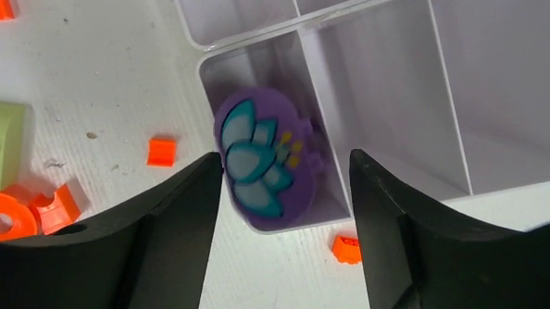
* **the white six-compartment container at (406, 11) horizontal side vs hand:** right
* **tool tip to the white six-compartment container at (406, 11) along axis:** 6.0 cm
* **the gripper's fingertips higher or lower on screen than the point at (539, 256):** higher
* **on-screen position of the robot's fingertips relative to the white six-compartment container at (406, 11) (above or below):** below
